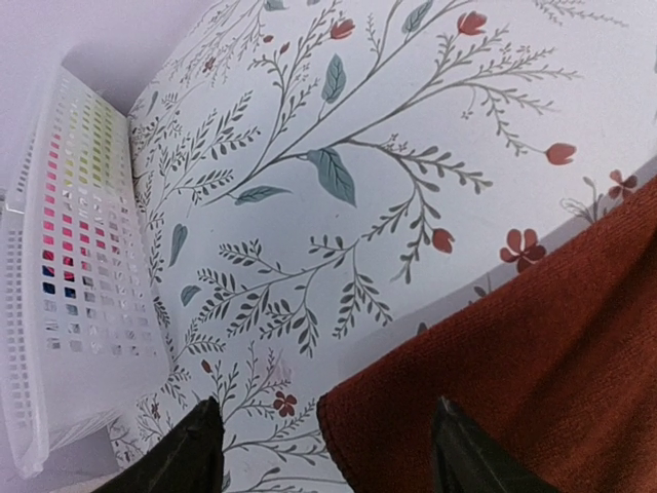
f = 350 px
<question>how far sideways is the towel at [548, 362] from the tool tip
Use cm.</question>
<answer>7.3 centimeters right.</answer>
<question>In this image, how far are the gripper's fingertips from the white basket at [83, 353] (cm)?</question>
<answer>~13.8 centimeters.</answer>
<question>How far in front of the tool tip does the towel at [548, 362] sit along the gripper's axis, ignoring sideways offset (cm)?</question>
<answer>~0.6 centimeters.</answer>
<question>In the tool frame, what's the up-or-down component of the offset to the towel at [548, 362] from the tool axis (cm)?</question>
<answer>1.1 centimeters up.</answer>
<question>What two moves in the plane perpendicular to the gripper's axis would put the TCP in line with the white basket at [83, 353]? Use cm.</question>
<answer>12.7 centimeters left / 2.9 centimeters down.</answer>
